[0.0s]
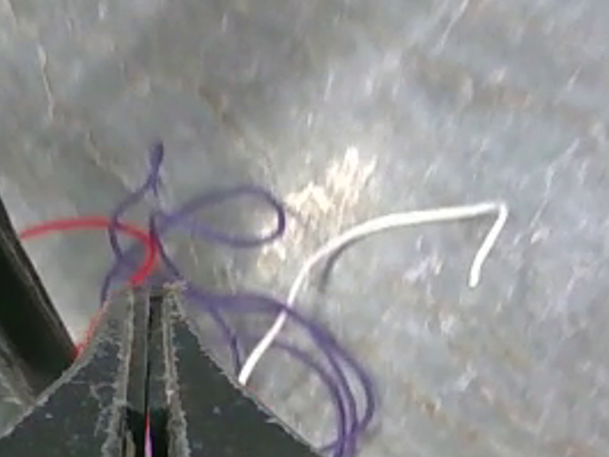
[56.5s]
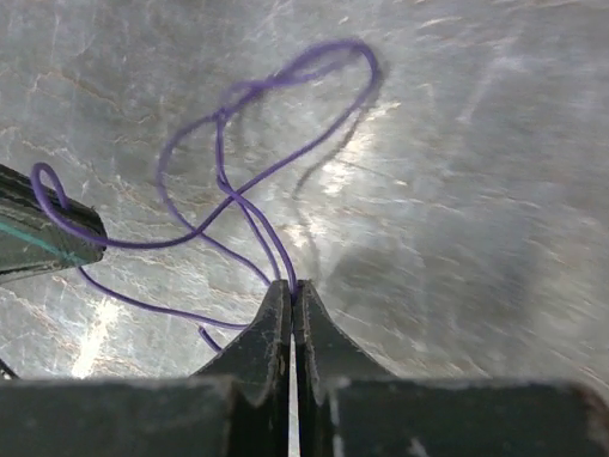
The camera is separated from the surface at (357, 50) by 0.16 meters.
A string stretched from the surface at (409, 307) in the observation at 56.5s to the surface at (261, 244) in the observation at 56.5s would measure 0.06 meters.
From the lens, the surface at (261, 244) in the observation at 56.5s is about 0.18 meters away.
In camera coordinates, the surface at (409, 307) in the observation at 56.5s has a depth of 0.16 meters.
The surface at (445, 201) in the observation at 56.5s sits 0.15 meters from the camera.
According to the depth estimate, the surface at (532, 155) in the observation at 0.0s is 0.26 meters from the camera.
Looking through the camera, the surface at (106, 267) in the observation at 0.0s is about 0.28 meters away.
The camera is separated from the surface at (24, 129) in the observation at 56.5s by 0.22 meters.
